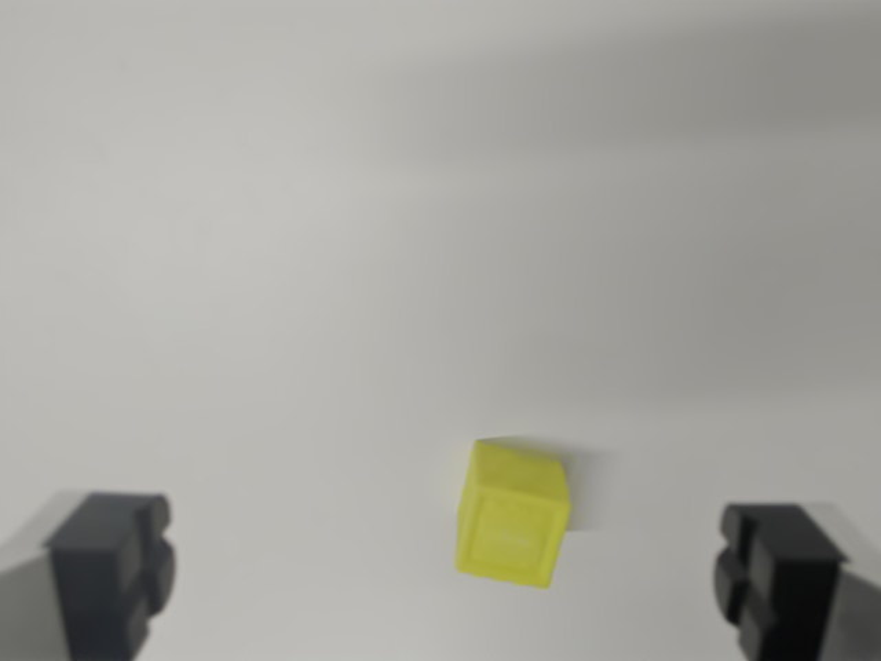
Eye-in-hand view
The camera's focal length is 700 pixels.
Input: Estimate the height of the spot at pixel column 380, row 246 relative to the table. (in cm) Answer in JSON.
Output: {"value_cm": 0.0}
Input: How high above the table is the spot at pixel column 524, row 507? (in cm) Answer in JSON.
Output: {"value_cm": 5.1}
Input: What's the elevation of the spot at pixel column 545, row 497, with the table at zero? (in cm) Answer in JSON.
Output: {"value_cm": 4.9}
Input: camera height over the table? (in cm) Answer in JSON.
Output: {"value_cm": 39.0}
